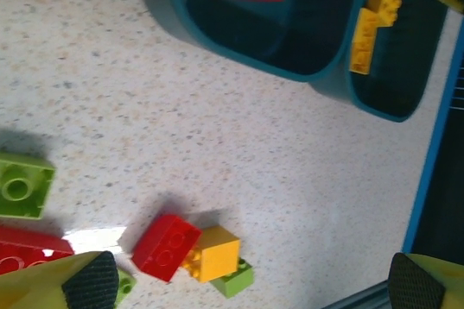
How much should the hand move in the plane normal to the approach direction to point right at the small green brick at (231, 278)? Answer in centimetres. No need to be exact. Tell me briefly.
It needs 2 centimeters to the left and 17 centimeters down.
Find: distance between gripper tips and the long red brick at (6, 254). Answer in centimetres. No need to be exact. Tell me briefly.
17 centimeters, roughly.
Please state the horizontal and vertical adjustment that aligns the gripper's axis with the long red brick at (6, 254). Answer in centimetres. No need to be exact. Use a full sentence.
The gripper should go 14 centimeters to the left and 7 centimeters down.
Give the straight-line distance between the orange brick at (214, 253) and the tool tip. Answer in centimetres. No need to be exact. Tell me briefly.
About 19 centimeters straight-line.
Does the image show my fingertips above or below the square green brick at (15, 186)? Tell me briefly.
The fingertips appear below the square green brick at (15, 186) in the image.
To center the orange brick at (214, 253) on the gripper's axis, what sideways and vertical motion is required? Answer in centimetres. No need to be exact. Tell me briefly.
It's 3 centimeters to the left and 13 centimeters down.
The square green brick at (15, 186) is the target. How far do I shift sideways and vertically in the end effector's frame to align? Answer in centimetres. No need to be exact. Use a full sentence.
The gripper should go 13 centimeters to the left and 3 centimeters down.
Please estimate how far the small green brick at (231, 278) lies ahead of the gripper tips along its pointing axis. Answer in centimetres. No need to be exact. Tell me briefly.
About 14 centimeters along the axis.
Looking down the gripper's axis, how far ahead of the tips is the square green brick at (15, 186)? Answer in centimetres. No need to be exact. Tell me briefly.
Estimated 9 centimeters.
